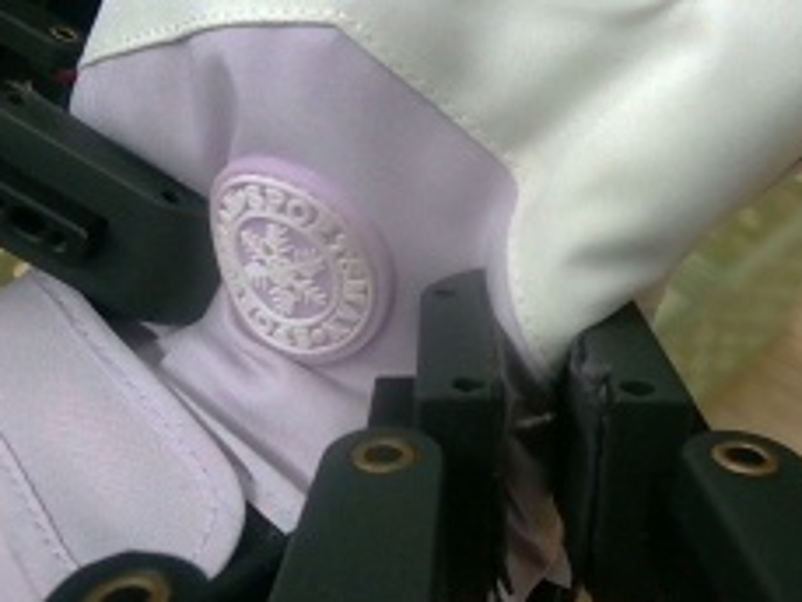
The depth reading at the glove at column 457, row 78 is 8.9cm.
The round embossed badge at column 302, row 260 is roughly 2.9cm across.
